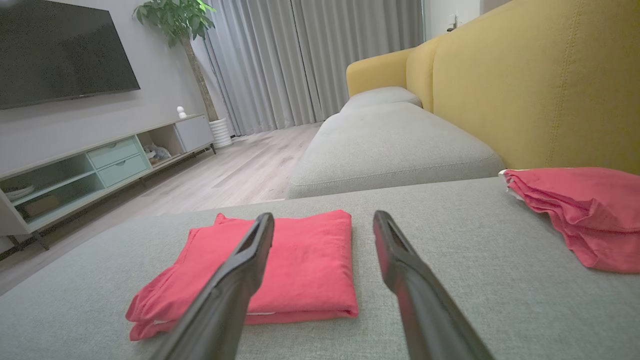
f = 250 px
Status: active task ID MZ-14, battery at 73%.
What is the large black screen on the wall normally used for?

It is normally used for watching programmes and films.

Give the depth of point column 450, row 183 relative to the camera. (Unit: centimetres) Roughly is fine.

Somewhere near 41 centimetres.

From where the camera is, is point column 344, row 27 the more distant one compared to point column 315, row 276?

yes

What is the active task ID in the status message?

The active task ID is MZ-14.

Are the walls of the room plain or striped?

Plain

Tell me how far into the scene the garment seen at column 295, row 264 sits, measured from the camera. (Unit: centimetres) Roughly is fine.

About 23 centimetres.

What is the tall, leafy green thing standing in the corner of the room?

Plant

